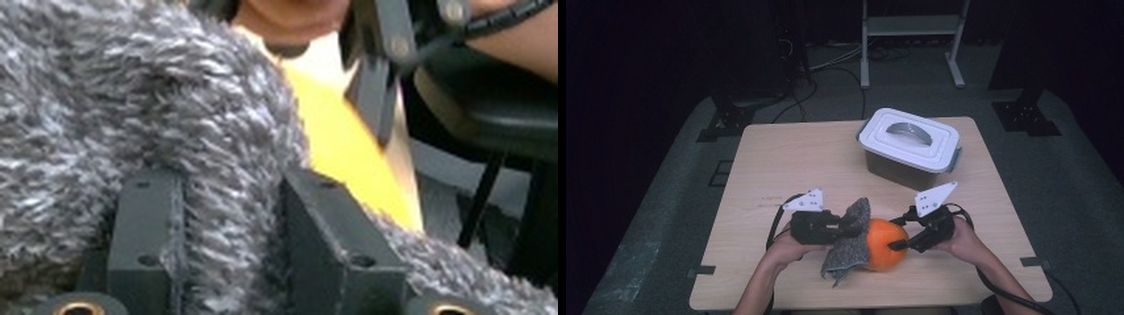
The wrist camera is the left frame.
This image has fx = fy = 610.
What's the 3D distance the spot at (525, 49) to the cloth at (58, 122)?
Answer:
12.9 inches
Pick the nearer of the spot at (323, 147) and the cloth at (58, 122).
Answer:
the cloth at (58, 122)
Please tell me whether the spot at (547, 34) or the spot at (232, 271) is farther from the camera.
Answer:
the spot at (547, 34)
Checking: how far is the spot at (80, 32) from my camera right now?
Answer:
3.9 inches
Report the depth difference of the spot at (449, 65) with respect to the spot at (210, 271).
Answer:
12.1 inches
